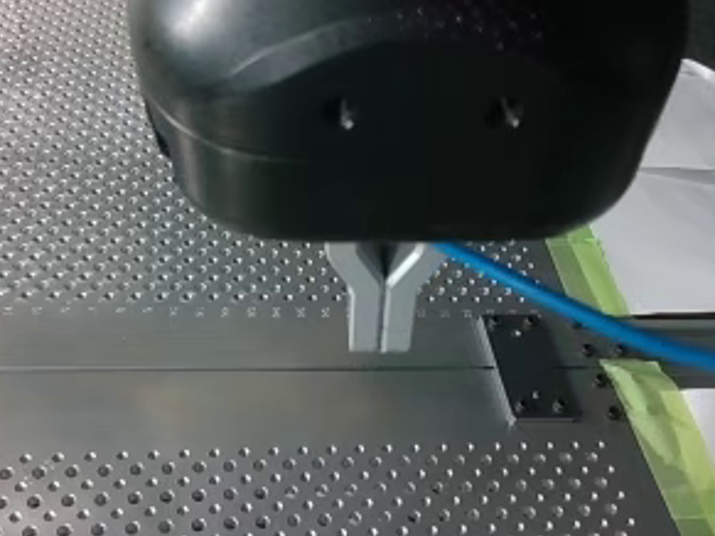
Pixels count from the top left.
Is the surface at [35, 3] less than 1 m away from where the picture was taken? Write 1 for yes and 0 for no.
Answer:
1
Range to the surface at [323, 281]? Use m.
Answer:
About 0.620 m.
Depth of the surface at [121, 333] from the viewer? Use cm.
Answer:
About 55.0 cm.
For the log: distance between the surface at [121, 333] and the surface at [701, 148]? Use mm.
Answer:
About 666 mm.
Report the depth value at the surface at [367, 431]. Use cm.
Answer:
About 52.7 cm.
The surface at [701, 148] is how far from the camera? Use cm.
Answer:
About 86.1 cm.
